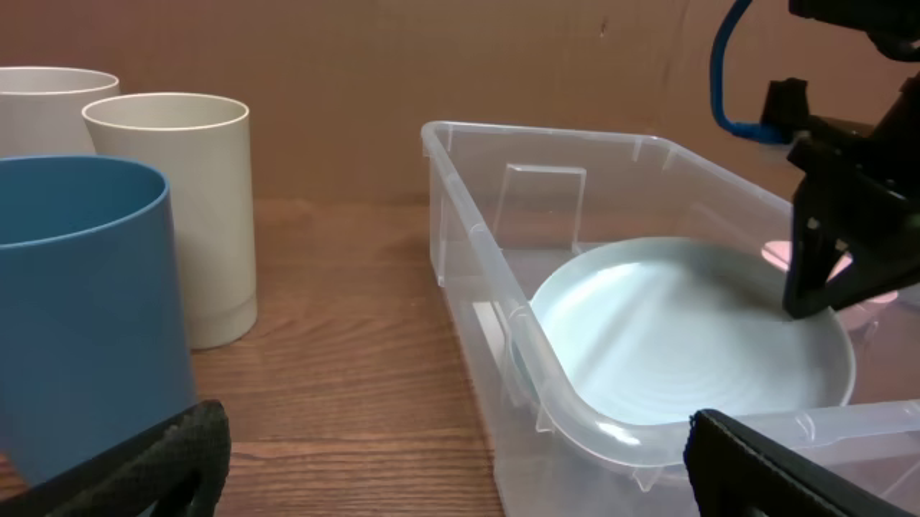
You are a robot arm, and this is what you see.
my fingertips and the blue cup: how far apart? Approx. 18.2 cm
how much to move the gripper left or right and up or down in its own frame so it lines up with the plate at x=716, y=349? 16.7 cm right and 11.3 cm down
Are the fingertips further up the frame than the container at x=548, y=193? No
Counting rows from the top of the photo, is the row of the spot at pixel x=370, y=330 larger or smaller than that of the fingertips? Smaller
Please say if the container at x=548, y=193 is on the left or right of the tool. Right
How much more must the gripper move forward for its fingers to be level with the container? Approx. 42.1 cm
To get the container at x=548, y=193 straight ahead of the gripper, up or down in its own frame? Down
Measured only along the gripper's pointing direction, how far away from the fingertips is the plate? Approx. 17.6 cm
